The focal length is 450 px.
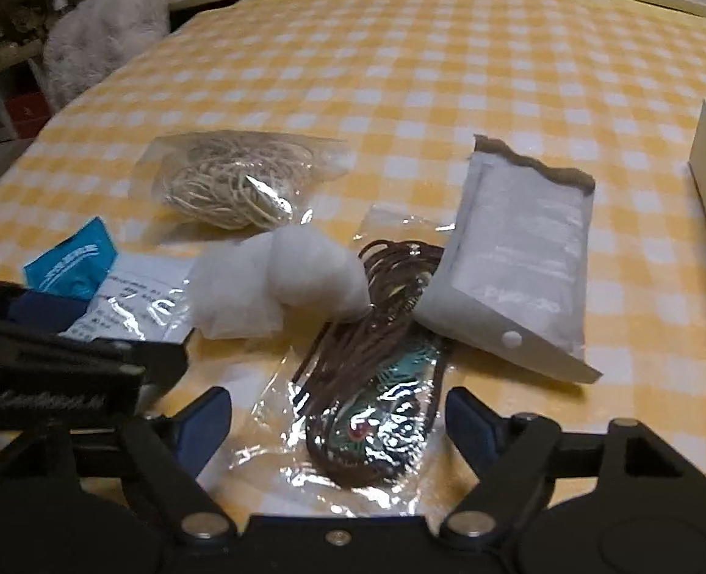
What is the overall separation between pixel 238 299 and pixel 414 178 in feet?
0.438

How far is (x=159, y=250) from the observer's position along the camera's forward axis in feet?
0.820

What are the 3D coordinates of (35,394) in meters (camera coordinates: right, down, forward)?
(-0.084, 0.029, 0.096)

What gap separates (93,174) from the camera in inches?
12.19

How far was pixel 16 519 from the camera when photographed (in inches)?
1.80

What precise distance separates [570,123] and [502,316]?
190mm

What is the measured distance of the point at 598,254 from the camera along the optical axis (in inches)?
8.31

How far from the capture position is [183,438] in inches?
3.89

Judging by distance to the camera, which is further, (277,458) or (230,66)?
(230,66)

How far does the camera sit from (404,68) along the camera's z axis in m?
0.342

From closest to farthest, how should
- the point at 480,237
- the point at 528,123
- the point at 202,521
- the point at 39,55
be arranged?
the point at 202,521, the point at 480,237, the point at 528,123, the point at 39,55

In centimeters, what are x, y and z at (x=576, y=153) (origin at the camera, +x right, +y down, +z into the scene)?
(14.4, -8.5, 25.8)

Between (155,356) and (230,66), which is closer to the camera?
(155,356)

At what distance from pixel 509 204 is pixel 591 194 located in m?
0.061

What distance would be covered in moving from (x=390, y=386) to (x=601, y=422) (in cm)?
8.8

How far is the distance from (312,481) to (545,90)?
31.4 centimetres

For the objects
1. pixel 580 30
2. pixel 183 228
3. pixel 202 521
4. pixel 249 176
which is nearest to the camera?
pixel 202 521

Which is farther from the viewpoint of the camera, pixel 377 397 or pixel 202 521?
pixel 377 397

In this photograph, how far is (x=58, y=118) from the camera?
375mm

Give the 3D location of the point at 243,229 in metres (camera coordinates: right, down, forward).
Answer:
(-0.062, -0.033, 0.250)

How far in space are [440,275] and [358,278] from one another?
3.4cm

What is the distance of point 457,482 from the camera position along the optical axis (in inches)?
5.96

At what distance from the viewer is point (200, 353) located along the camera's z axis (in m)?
0.200
